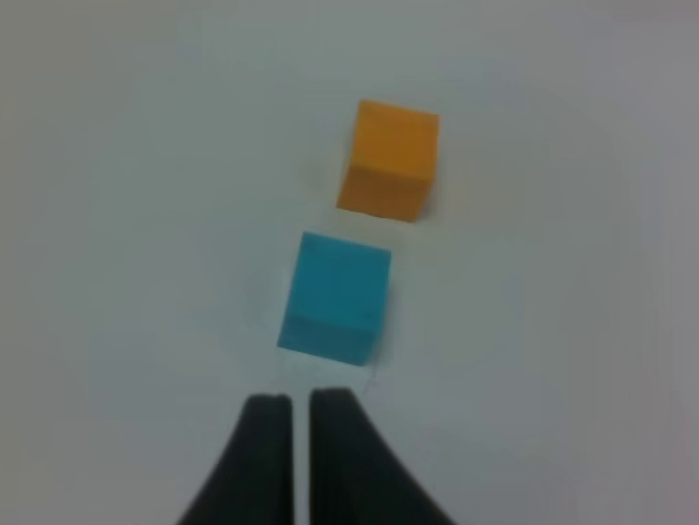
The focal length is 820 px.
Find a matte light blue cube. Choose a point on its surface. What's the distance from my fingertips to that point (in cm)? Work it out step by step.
Where the fingertips would meet: pixel (291, 440), depth: about 12.0 cm
Matte light blue cube: pixel (334, 295), depth: about 34.7 cm
Ahead = object depth - fingertip depth = 34.7 - 12.0 = 22.7 cm
Right of the fingertips: about 2.7 cm
Down from the fingertips: about -0.3 cm
Total distance = sqrt(ahead^2 + right^2 + down^2) = sqrt(22.7^2 + 2.7^2 + (-0.3)^2) = 22.9 cm
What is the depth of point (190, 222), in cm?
40.1
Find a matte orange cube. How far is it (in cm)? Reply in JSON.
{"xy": [389, 160], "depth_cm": 38.4}
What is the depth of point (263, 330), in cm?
37.3
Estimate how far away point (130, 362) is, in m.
0.358
